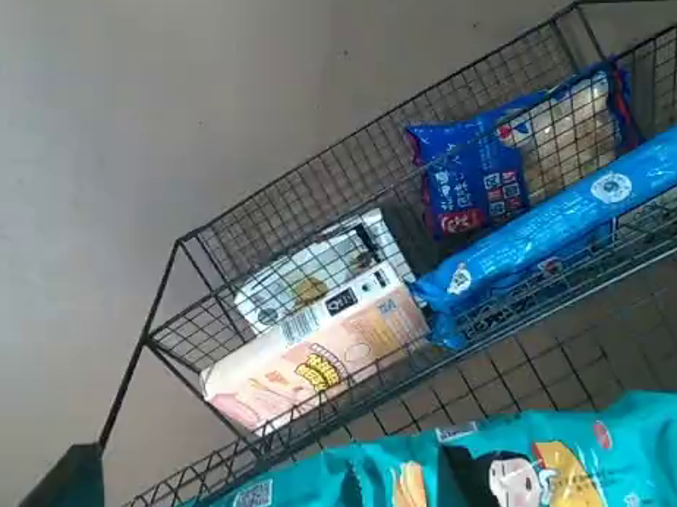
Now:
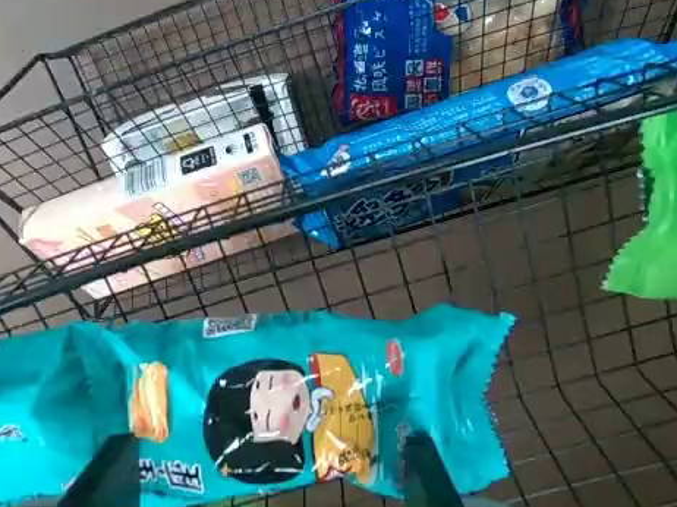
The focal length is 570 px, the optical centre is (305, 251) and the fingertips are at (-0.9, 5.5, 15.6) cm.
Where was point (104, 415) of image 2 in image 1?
out of view
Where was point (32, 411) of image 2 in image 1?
out of view
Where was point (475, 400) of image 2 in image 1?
out of view
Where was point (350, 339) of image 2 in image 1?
[561, 427]
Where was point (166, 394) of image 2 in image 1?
[424, 487]
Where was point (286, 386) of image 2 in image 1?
[517, 471]
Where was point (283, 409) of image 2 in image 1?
[518, 490]
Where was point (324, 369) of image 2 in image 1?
[546, 455]
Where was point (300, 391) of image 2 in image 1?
[529, 474]
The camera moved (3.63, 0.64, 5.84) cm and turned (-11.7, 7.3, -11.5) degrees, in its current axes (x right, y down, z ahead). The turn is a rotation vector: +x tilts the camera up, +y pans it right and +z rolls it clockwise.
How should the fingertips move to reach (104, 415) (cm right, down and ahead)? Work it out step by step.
Match in image 1: out of view, so can't triangulate
Estimated depth ≈ 15.5 cm
Right of the camera = (x - centre x) * depth / focal length = (104 - 305) * 15.5 / 570 = -5.5 cm
Down from the camera = (y - centre y) * depth / focal length = (415 - 251) * 15.5 / 570 = 4.5 cm
From the fingertips = (right, down, depth) - fingertips = (-5.5, 4.5, 15.5) - (-0.9, 5.5, 15.6) = (-4.6, -1.0, -0.1) cm
Would the fingertips close on that exact spot? maybe
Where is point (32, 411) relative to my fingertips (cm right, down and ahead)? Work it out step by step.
Match in image 1: out of view, so can't triangulate
Estimated depth ≈ 14.7 cm
Right of the camera = (x - centre x) * depth / focal length = (32 - 305) * 14.7 / 570 = -7.0 cm
Down from the camera = (y - centre y) * depth / focal length = (411 - 251) * 14.7 / 570 = 4.1 cm
From the fingertips = (right, down, depth) - fingertips = (-7.0, 4.1, 14.7) - (-0.9, 5.5, 15.6) = (-6.1, -1.4, -0.9) cm
Would the fingertips close on that exact spot? no
